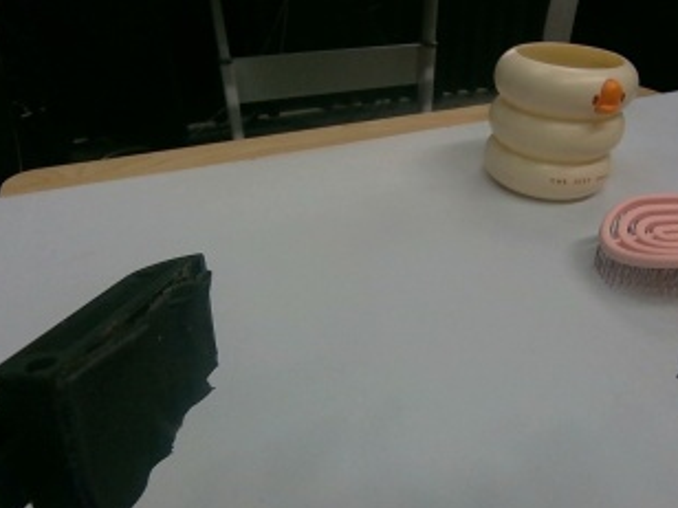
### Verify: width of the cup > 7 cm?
Yes

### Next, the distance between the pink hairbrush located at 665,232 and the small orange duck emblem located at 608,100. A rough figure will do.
Around 10 cm

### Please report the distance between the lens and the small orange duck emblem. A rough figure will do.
Around 32 cm

